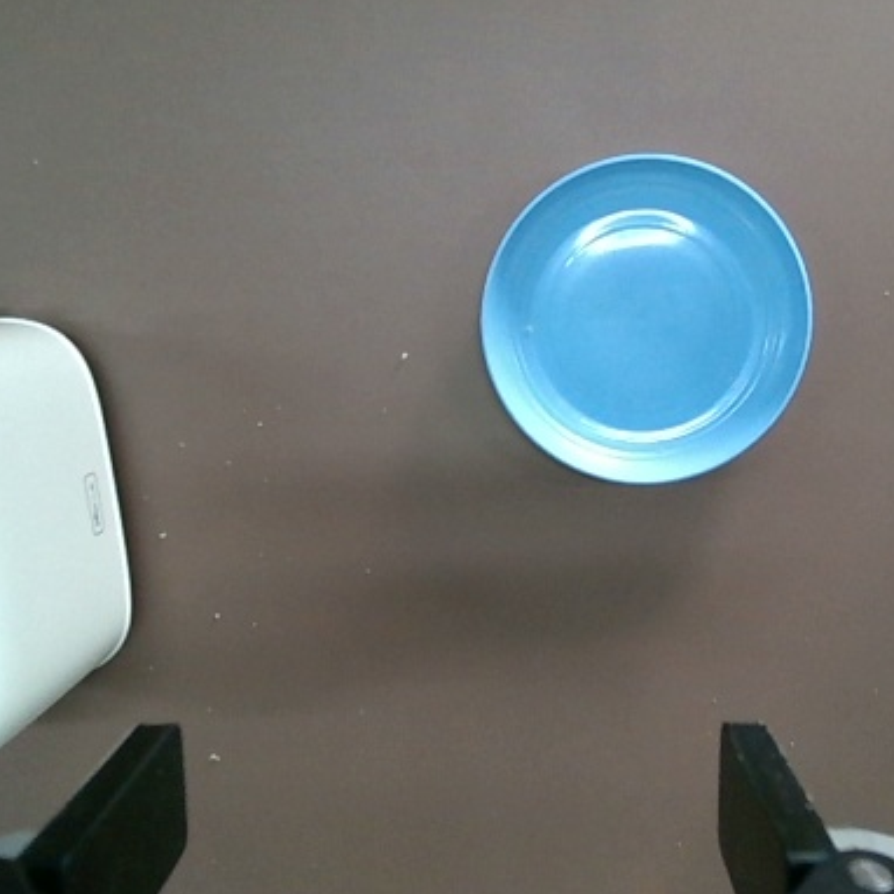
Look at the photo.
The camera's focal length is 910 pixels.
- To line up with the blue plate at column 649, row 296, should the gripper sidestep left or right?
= right
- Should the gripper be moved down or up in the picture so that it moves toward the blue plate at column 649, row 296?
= up
